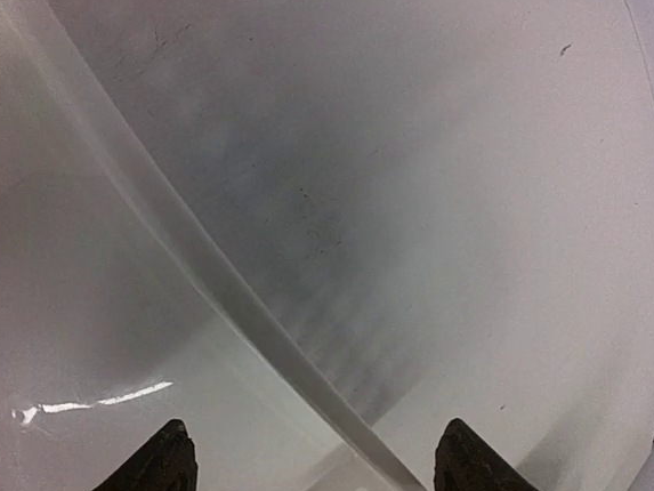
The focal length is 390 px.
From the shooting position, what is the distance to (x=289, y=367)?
163mm

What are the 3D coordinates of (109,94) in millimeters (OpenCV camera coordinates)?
(-77, -53, 116)

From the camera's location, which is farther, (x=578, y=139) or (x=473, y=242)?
(x=578, y=139)

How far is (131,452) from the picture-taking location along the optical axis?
137 millimetres

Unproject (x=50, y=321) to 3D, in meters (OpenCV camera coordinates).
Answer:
(-0.102, 0.028, 0.117)

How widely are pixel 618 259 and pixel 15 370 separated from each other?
0.43 metres

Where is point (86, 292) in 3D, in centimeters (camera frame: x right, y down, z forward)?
(-8.7, 1.7, 12.3)

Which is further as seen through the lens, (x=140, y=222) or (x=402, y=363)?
(x=402, y=363)

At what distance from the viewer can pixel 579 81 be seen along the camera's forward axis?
23.1cm

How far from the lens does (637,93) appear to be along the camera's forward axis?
0.937 ft

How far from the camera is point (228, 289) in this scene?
146 mm

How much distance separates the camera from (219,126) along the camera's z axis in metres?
0.14

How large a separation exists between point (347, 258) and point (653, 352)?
21.63 inches

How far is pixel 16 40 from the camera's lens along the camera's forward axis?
0.10 metres

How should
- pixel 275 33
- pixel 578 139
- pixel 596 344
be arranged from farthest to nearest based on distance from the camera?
1. pixel 596 344
2. pixel 578 139
3. pixel 275 33

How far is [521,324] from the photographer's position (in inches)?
9.08

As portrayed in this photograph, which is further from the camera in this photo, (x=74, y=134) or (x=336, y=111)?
(x=336, y=111)

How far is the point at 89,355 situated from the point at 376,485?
0.17 metres

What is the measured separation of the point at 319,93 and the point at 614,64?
301mm

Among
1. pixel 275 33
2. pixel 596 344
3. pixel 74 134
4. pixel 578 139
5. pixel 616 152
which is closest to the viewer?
pixel 74 134

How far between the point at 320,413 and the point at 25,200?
15.5cm

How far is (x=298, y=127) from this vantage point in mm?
148

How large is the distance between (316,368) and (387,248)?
0.06m
